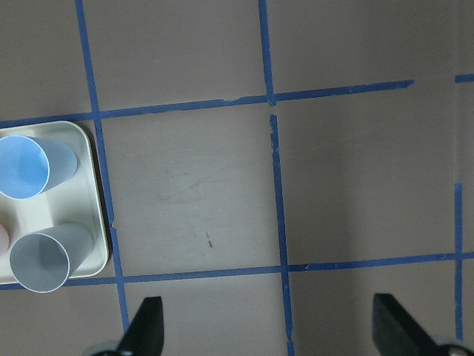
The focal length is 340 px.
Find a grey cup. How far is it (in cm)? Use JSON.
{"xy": [44, 259], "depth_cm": 47.1}
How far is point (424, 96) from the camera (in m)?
0.45
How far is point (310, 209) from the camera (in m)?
0.48
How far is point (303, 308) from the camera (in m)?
0.50
